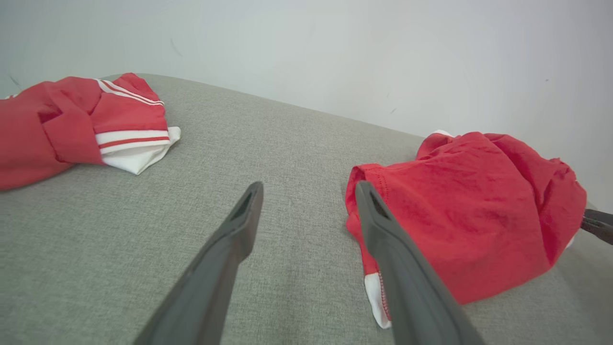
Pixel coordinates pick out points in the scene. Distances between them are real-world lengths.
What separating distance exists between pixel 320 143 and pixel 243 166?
0.118 m

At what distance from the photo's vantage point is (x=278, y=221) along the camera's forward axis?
0.197m

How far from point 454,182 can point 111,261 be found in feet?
0.937

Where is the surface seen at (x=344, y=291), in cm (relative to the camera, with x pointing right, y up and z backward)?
(2.9, -8.0, -16.9)

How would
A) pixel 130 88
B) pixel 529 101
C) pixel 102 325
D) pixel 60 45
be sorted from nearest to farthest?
pixel 102 325 → pixel 130 88 → pixel 60 45 → pixel 529 101

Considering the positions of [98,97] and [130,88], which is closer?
[98,97]

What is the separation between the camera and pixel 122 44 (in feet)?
1.681

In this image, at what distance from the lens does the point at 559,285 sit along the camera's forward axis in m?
0.216

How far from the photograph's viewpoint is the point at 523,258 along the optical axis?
7.88 inches

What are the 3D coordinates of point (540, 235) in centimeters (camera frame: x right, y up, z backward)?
(22.0, -5.0, -20.5)

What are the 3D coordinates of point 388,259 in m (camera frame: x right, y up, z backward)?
(0.027, -0.025, -0.075)

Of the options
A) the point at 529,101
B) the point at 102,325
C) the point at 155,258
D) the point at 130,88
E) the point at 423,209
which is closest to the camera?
the point at 102,325

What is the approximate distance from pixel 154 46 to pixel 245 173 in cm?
50.9

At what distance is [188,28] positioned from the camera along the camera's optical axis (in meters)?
0.502

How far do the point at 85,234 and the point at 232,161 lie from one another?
0.421ft

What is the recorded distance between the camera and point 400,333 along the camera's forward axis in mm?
64

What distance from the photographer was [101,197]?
17.3cm

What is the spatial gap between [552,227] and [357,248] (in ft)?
0.649

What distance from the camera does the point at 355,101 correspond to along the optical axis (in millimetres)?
599

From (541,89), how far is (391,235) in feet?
2.722

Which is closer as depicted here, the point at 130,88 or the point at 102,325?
the point at 102,325

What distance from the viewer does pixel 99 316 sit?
0.410 ft

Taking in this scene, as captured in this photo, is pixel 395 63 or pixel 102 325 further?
pixel 395 63
